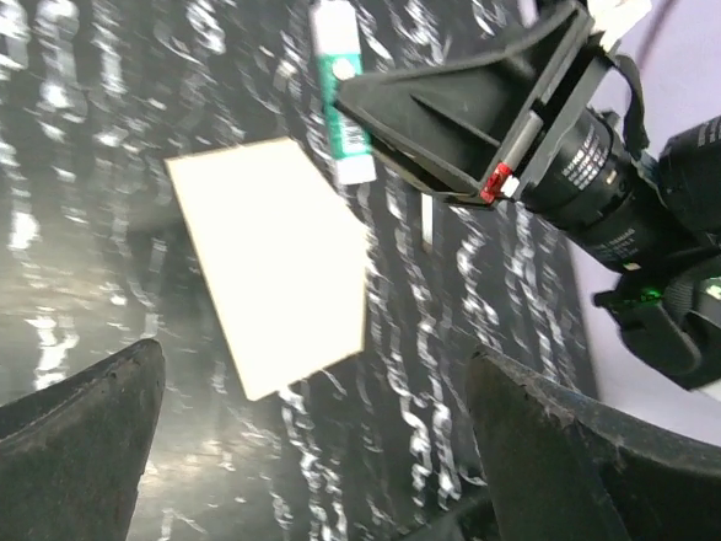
the paper at (278, 234) depth along approach from the fingertips: 0.281 m
side shift to align with the paper at (278, 234): left 0.038 m
